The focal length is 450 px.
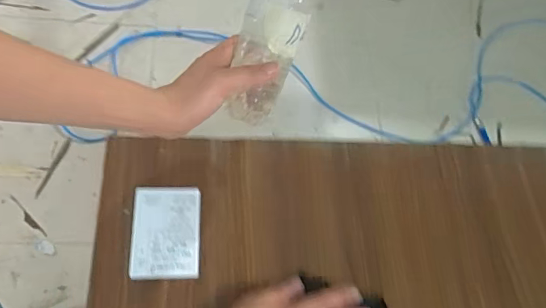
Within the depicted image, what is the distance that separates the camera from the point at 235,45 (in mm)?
490

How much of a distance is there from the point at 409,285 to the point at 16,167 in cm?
126.6

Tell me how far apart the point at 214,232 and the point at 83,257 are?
0.917 metres

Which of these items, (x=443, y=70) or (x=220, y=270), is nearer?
(x=220, y=270)

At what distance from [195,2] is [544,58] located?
128.0cm

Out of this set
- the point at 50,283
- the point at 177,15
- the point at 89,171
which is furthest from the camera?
the point at 177,15

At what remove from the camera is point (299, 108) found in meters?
1.536

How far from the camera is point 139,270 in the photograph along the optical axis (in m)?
0.502

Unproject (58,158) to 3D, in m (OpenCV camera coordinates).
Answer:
(-0.661, 0.013, 1.387)

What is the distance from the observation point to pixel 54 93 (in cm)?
38.3

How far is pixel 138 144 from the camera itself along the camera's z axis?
565mm

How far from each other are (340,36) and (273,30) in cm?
136.5

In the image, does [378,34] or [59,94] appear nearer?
[59,94]

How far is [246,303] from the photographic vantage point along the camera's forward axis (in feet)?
1.568

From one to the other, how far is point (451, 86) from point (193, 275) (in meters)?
1.452

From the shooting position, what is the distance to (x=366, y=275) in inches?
20.17

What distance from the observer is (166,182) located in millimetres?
552

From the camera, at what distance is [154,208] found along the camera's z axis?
534 millimetres

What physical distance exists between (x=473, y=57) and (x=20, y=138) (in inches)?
61.98

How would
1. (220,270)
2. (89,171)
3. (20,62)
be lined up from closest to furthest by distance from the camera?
1. (20,62)
2. (220,270)
3. (89,171)

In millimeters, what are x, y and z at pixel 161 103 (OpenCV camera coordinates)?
(-108, -49, 435)

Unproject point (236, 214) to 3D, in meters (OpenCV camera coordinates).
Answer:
(-0.044, 0.073, 0.540)

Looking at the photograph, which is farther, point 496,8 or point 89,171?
point 496,8
